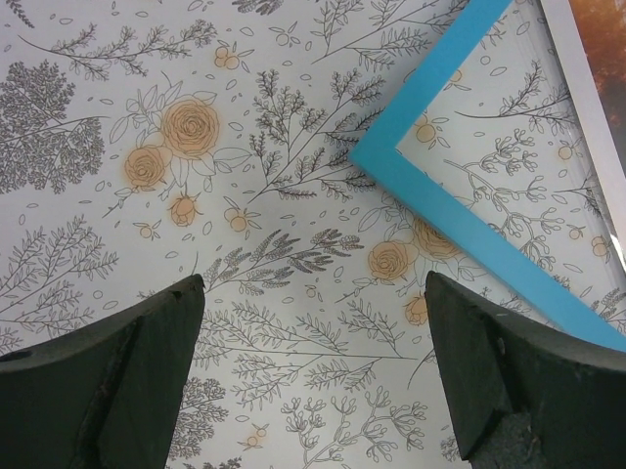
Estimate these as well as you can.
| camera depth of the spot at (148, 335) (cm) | 10 |
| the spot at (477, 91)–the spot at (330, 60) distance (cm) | 10 |
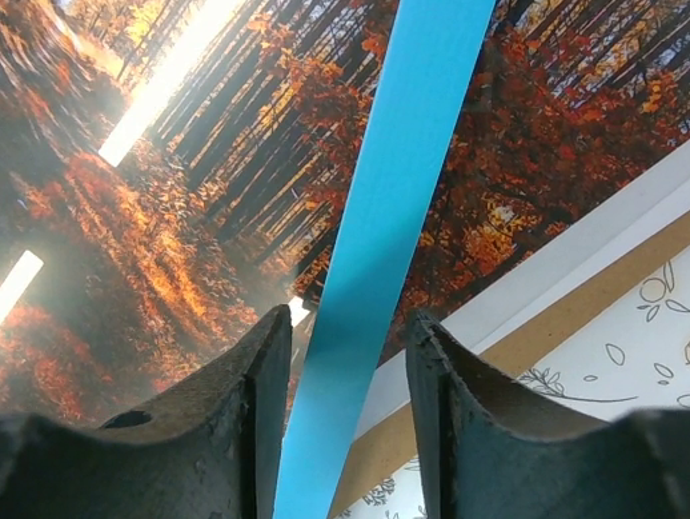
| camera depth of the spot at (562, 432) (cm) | 6 |
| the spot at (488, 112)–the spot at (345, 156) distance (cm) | 4 |
